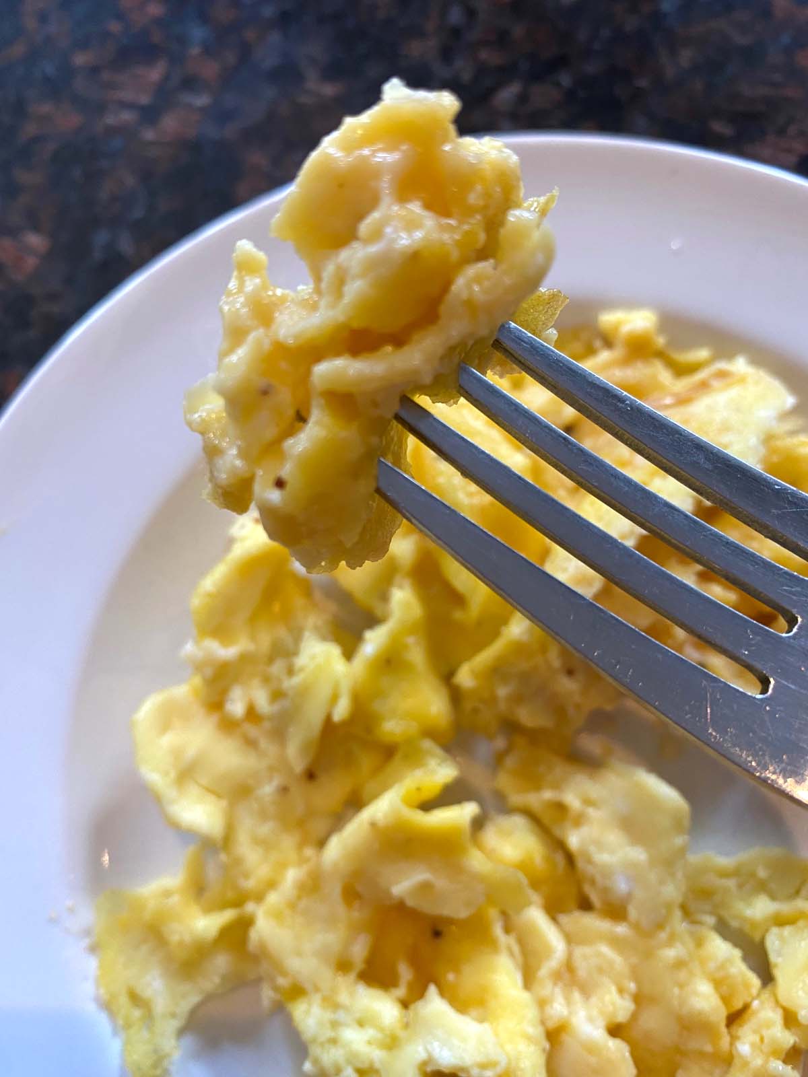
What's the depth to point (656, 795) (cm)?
13.2 centimetres
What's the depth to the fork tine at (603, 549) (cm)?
10.7 centimetres
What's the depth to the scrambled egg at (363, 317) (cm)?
10.2 centimetres
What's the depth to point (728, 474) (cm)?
10.7 centimetres
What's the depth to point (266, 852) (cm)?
13.8 centimetres
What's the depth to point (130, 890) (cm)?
13.9 centimetres
